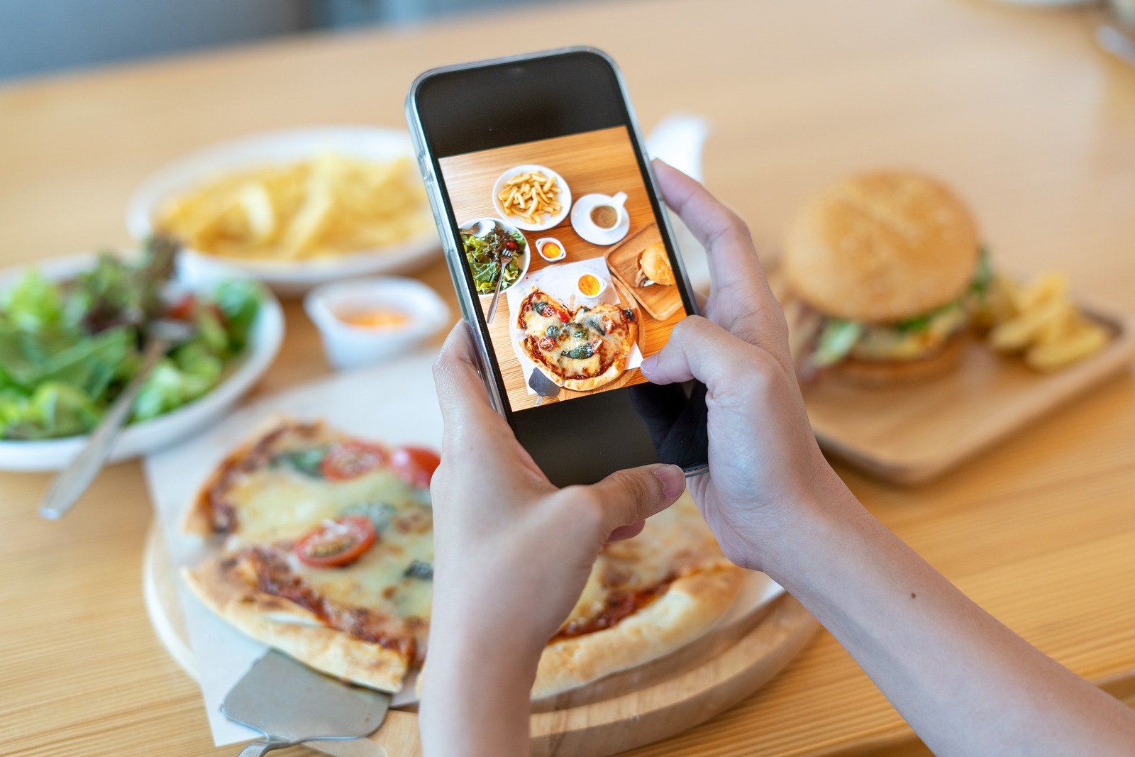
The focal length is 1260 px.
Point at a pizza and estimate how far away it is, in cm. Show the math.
Pixel: (376, 564)
Edge pixels: (185, 523), (721, 614)
Size in the image = √((721 - 185)² + (614 - 523)²) = 544 px
Physical size ≈ 22.6 cm
Depth = focal length · physical size / size in the image = 1260 · 22.6 / 544 = 52.3 cm
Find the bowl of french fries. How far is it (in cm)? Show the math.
Pixel: (293, 206)
Edge pixels: (128, 211), (427, 204)
Size in the image = √((427 - 128)² + (211 - 204)²) = 299 px
Physical size ≈ 18.3 cm
Depth = focal length · physical size / size in the image = 1260 · 18.3 / 299 = 77.1 cm
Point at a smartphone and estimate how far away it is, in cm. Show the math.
Pixel: (560, 259)
Edge pixels: (499, 58), (628, 467)
Size in the image = √((628 - 499)² + (467 - 58)²) = 429 px
Physical size ≈ 15.9 cm
Depth = focal length · physical size / size in the image = 1260 · 15.9 / 429 = 46.7 cm
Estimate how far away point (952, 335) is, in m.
0.679
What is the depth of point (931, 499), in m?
0.588
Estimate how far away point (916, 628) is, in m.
0.424
